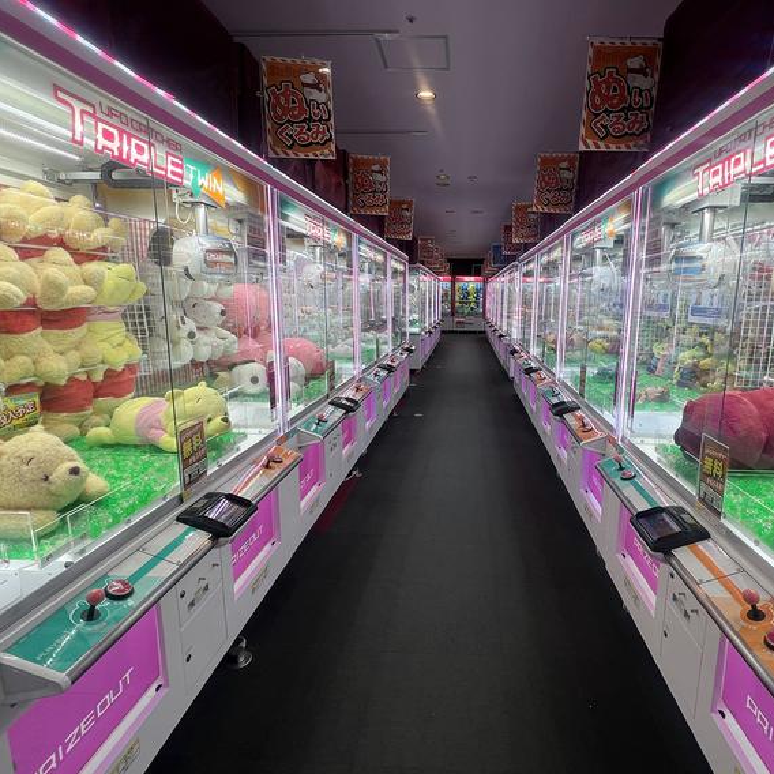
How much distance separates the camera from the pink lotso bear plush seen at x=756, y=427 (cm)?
Measured from the camera, the pink lotso bear plush seen at x=756, y=427 is 145.8 centimeters away.
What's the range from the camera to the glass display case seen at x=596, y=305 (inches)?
Seen from the camera, the glass display case seen at x=596, y=305 lies at a depth of 124.9 inches.
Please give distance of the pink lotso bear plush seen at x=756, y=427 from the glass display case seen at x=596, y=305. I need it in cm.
The segment joining the pink lotso bear plush seen at x=756, y=427 and the glass display case seen at x=596, y=305 has a length of 179.6 centimeters.
